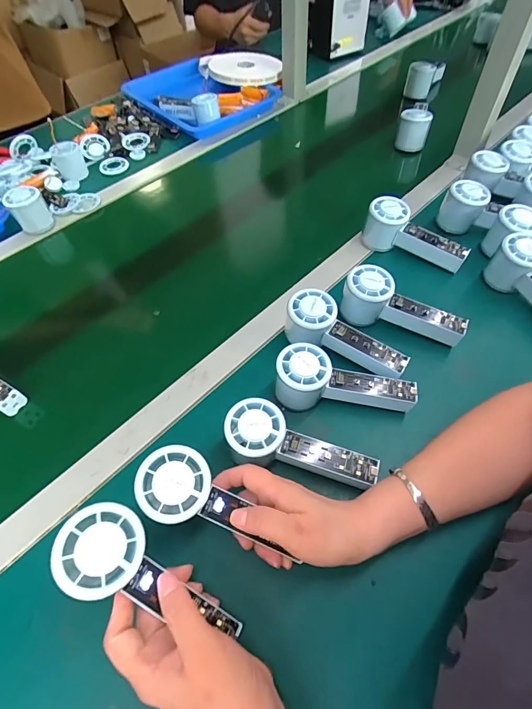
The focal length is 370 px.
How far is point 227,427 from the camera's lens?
0.347 meters

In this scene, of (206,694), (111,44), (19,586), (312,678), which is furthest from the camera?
(111,44)

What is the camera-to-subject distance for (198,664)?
23.7 cm

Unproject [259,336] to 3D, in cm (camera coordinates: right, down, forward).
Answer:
(-0.8, -2.4, 49.4)

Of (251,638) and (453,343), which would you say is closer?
(251,638)

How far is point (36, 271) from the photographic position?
101.4 centimetres

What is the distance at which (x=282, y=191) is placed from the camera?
135.0cm

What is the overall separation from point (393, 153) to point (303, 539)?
0.779m

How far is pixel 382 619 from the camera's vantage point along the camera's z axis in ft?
1.026

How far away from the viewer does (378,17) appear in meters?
1.242

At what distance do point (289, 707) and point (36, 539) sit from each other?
10.50 inches

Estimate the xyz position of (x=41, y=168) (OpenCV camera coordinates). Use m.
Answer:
(-0.442, -0.366, 0.723)

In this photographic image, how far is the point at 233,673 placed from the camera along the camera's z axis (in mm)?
239

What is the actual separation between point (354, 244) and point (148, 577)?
50.9 cm

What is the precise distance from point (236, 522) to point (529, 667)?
0.625 ft

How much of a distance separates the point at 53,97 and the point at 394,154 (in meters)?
2.067

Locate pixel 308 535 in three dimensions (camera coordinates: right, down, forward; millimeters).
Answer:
(32, 137, 277)

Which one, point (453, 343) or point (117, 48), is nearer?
point (453, 343)

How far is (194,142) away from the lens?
2.573 feet

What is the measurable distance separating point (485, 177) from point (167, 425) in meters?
0.633

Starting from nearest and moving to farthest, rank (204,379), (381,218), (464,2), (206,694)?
(206,694) < (204,379) < (381,218) < (464,2)

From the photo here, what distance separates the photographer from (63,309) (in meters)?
1.128

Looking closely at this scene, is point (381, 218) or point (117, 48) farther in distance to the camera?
point (117, 48)
